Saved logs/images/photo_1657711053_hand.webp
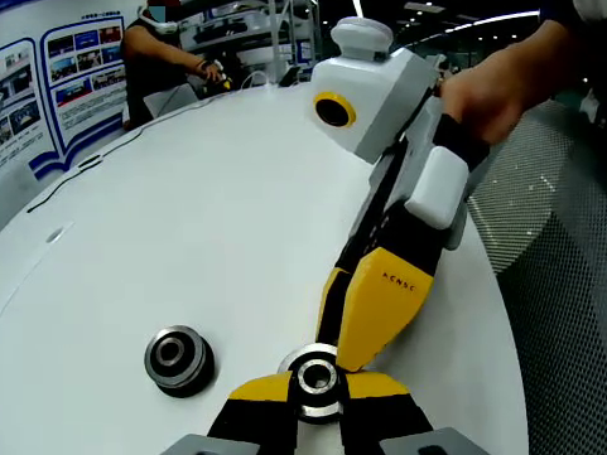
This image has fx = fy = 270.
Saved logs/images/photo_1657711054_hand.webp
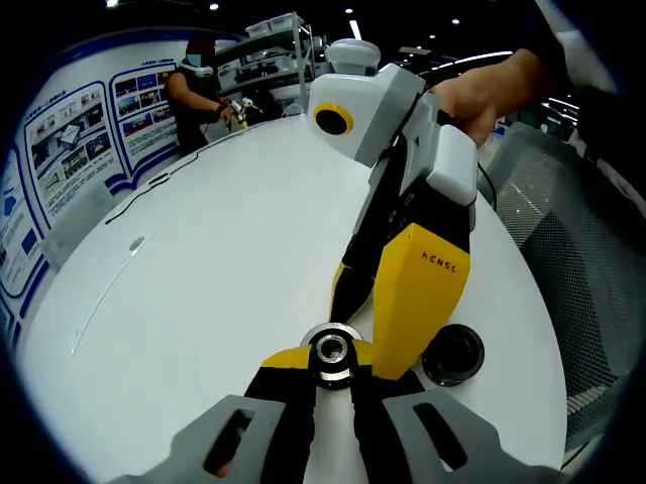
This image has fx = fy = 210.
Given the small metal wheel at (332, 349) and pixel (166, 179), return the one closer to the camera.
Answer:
The small metal wheel at (332, 349).
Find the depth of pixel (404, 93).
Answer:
0.093 metres.
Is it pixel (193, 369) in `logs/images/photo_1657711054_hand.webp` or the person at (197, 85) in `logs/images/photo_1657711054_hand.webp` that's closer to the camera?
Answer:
Pixel (193, 369) in `logs/images/photo_1657711054_hand.webp`.
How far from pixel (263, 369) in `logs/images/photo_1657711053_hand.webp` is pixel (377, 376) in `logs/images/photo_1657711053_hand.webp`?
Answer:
0.074 metres.
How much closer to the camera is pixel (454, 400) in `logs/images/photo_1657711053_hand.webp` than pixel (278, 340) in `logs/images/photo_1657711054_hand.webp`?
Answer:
0.040 metres.
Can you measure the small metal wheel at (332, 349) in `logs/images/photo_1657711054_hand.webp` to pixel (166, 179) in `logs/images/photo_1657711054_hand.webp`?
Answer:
0.815 metres.
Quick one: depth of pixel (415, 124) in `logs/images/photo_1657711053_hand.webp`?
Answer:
0.121 metres.
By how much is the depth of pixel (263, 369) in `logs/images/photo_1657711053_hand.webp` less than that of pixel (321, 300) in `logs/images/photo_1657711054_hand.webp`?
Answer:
0.033 metres.
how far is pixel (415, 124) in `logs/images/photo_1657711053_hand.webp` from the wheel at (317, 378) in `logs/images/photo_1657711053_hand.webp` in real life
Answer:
0.140 metres.
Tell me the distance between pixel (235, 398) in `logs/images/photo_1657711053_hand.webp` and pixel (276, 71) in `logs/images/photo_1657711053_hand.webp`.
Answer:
2.408 metres.
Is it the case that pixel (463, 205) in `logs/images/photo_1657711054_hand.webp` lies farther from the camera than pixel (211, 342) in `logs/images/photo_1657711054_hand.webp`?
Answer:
No.
